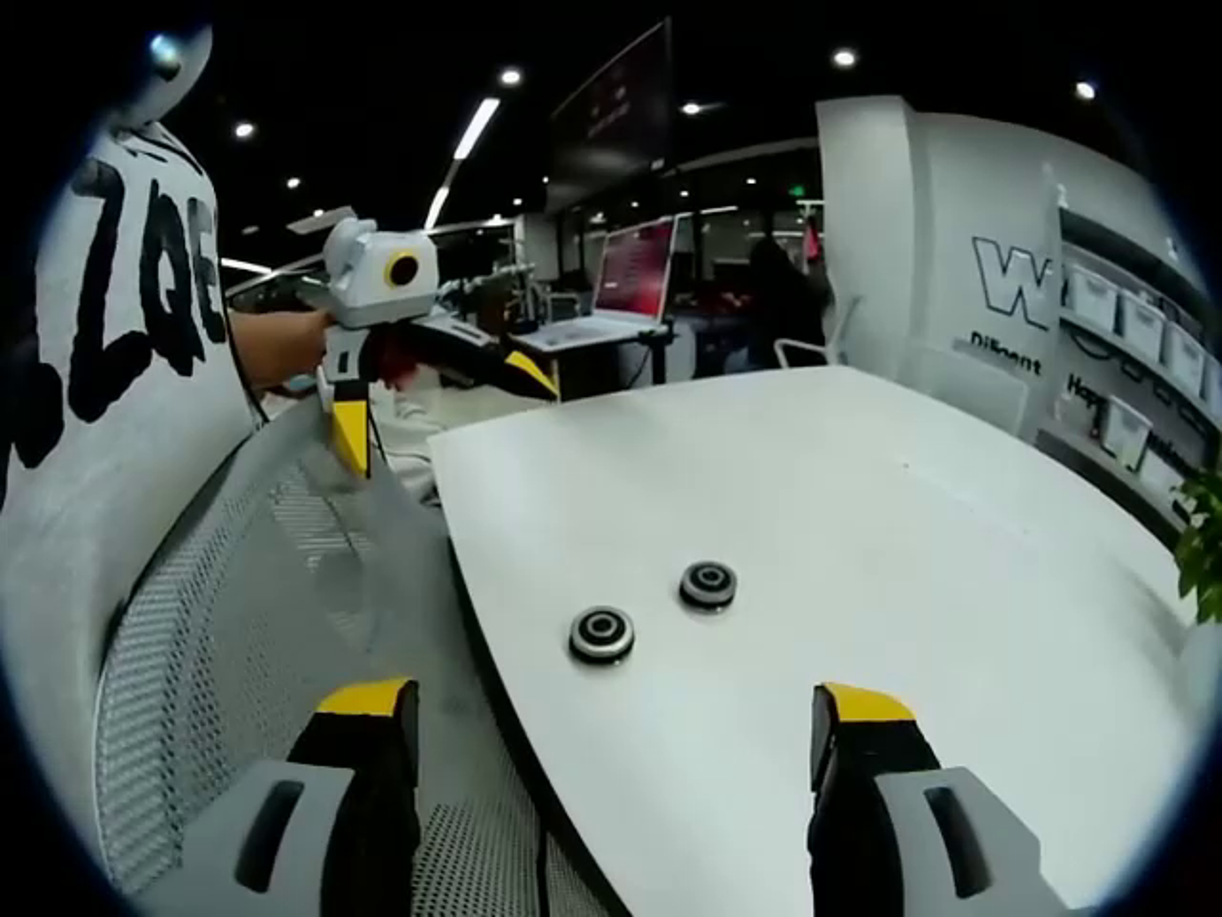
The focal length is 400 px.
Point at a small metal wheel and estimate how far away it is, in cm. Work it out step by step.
Position in the image: (600, 639)
Edge pixels: (569, 635), (632, 635)
Apparent size = 632 - 569 = 63 px
Real size: about 4.1 cm
Distance from the camera = focal length * real size / apparent size = 400 * 4.1 / 63 = 26.0 cm
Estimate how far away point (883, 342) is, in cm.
182.8
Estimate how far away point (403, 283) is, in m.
0.23
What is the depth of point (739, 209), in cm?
325.5
